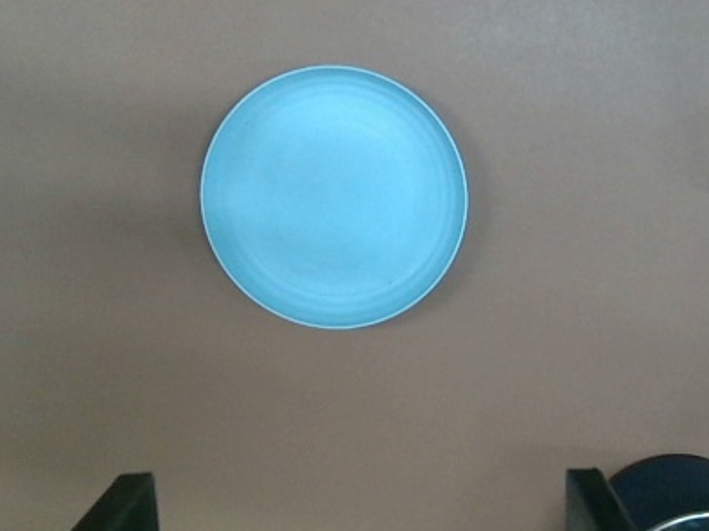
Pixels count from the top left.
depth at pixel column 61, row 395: 61 cm
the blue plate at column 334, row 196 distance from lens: 54 cm
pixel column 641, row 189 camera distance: 52 cm
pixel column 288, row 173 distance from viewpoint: 54 cm
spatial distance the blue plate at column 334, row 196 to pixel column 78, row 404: 28 cm
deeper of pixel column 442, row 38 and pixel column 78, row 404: Pixel column 78, row 404
